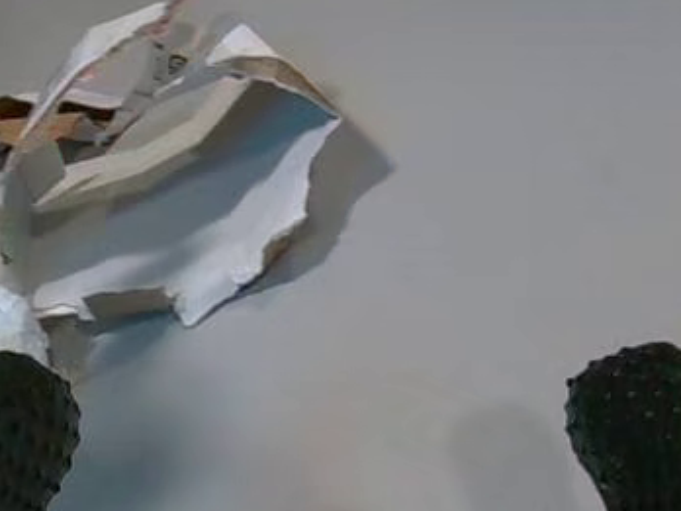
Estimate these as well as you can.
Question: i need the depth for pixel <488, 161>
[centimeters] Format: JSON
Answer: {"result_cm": 22.7}

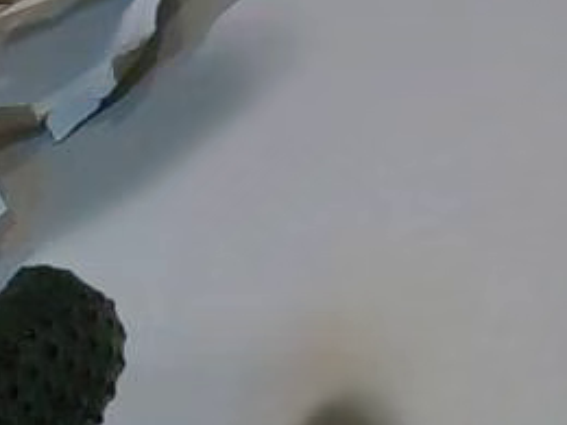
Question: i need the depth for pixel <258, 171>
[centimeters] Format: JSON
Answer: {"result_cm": 19.0}

